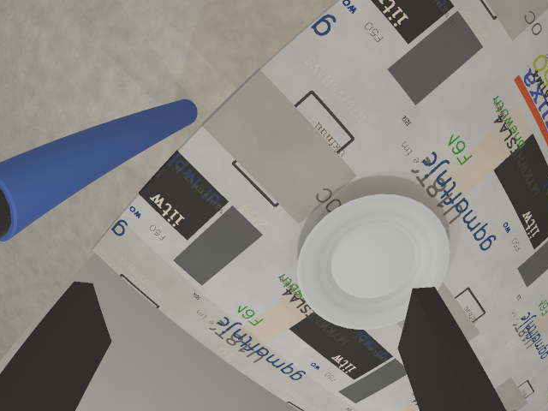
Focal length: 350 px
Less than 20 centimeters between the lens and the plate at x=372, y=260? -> nope
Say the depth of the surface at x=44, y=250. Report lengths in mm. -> roughly 1361 millimeters
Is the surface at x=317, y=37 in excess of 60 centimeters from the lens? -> nope
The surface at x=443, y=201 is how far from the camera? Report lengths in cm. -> roughly 31.8 centimeters
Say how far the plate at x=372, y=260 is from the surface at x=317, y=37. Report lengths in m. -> roughly 0.217 meters
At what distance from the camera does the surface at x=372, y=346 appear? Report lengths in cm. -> roughly 38.7 centimeters
